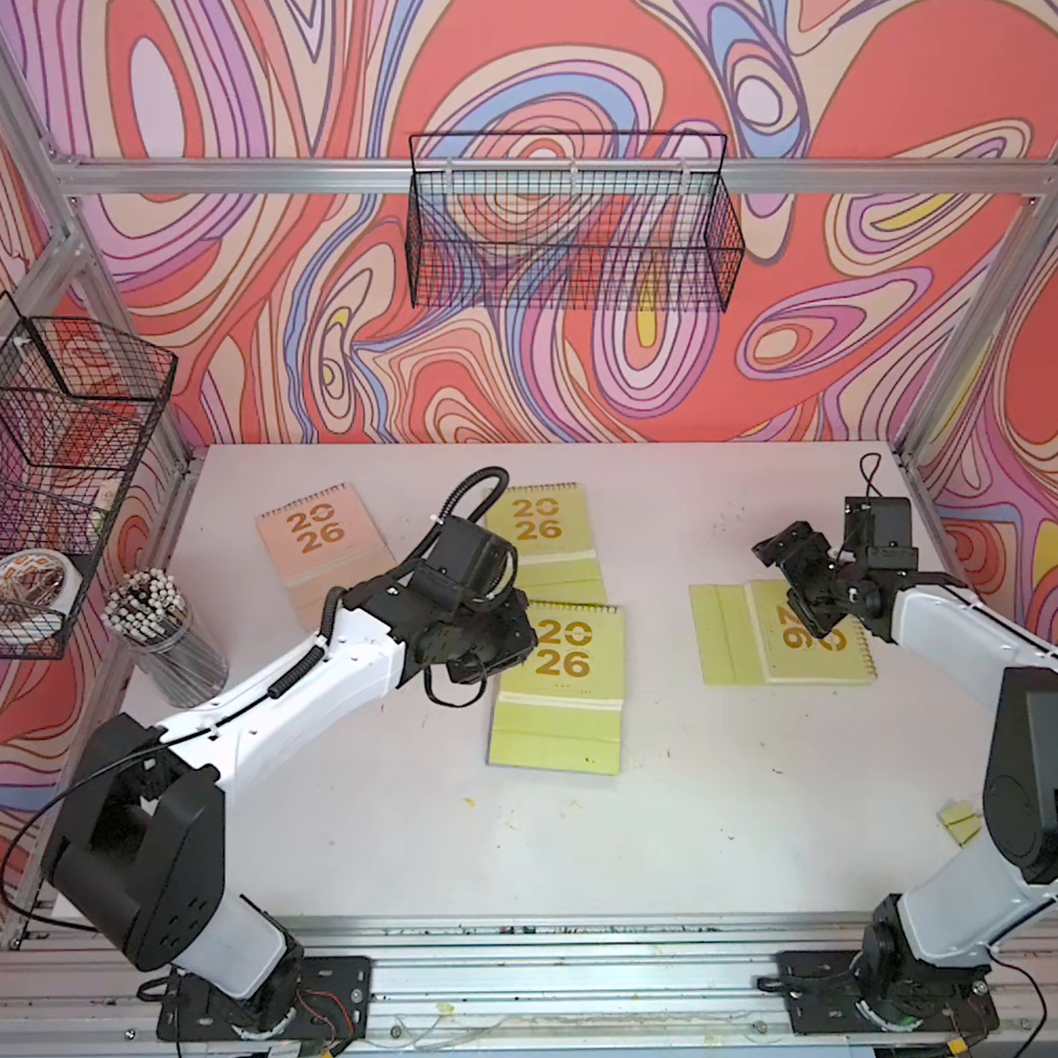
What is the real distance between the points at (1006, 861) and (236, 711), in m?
0.51
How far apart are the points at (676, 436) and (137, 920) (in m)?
1.01
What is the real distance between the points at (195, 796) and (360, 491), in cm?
76.9
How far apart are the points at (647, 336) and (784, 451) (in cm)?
32.2
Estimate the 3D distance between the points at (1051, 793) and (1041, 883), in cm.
7.5
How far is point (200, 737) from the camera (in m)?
0.46
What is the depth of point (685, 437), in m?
1.25
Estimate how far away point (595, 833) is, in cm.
85.4
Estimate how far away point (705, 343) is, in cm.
112.2
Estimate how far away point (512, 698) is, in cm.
92.6
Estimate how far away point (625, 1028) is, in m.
0.74
